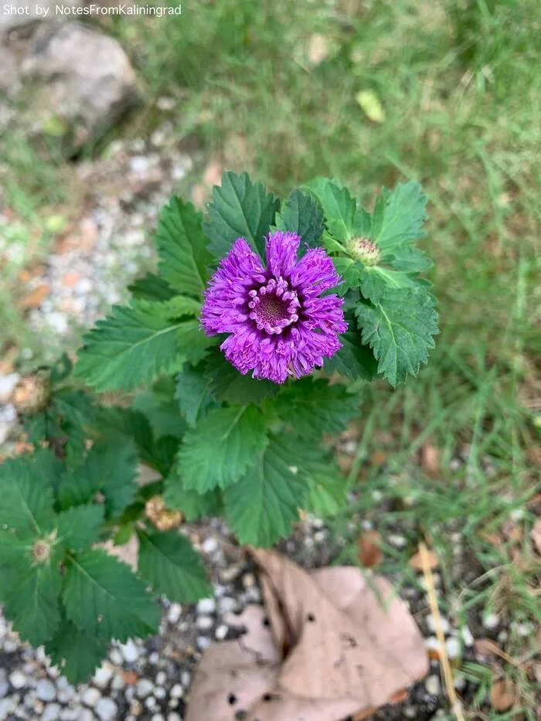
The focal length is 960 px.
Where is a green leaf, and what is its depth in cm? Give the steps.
Location: (266, 498)
Edge pixels: (246, 542), (287, 447)
Span in pixels = √((287 − 246)² + (542 − 447)²) = 103 px
Actual span ≈ 3.5 cm
Depth = focal length × actual span ÷ span in pixels = 960 × 3.5 ÷ 103 = 32.6 cm
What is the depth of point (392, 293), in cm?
26.7
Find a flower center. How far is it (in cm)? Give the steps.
Location: (273, 306)
Edge pixels: (266, 331), (282, 278)
Span in pixels = √((282 − 266)² + (331 − 278)²) = 55 px
Actual span ≈ 1.5 cm
Depth = focal length × actual span ÷ span in pixels = 960 × 1.5 ÷ 55 = 26.2 cm
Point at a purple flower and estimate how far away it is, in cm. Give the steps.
Location: (275, 307)
Edge pixels: (238, 238), (307, 372)
Span in pixels = √((307 − 238)² + (372 − 238)²) = 151 px
Actual span ≈ 4.0 cm
Depth = focal length × actual span ÷ span in pixels = 960 × 4.0 ÷ 151 = 25.4 cm
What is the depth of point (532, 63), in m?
0.44
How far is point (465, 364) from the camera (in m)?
0.45
